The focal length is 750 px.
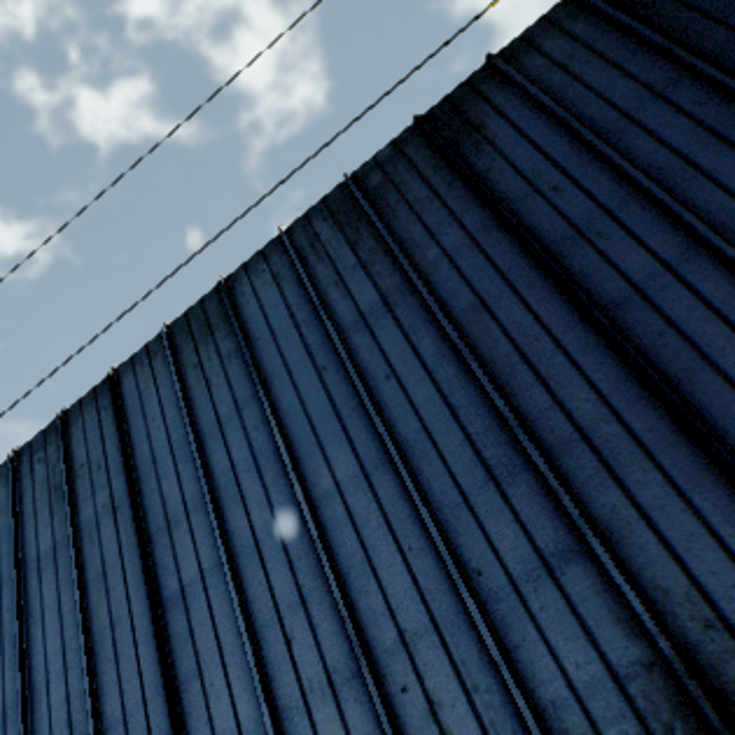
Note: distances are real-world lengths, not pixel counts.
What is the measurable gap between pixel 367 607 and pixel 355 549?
75 cm

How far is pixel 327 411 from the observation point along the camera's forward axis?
10790mm

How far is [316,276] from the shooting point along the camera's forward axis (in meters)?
12.2

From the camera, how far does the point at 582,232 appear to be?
10.1 metres

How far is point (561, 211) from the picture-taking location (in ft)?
34.1

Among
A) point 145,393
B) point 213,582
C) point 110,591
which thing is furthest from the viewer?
point 145,393

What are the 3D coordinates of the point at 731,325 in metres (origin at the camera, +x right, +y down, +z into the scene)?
(3.69, -0.44, 8.64)

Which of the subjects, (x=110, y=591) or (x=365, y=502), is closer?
(x=365, y=502)

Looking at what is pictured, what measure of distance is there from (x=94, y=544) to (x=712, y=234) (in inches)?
389

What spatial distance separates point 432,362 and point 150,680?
5923mm

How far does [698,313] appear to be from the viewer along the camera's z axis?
29.1ft

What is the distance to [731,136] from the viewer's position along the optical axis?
9673mm

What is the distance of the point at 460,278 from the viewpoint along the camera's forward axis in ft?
35.1

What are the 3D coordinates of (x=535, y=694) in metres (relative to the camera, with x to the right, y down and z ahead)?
(1.58, 3.25, 7.86)

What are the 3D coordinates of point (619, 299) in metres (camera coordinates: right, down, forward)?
(2.83, -0.79, 9.39)

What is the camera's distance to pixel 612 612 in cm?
789

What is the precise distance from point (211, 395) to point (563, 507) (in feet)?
19.7

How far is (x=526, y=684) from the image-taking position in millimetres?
7940

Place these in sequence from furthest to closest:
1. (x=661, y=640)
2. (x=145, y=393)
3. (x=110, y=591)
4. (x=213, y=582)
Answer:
(x=145, y=393), (x=110, y=591), (x=213, y=582), (x=661, y=640)

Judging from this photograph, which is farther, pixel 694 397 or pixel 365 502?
pixel 365 502

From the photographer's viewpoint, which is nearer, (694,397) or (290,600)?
(694,397)

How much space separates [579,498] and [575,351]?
1796mm

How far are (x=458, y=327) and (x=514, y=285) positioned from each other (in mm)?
880
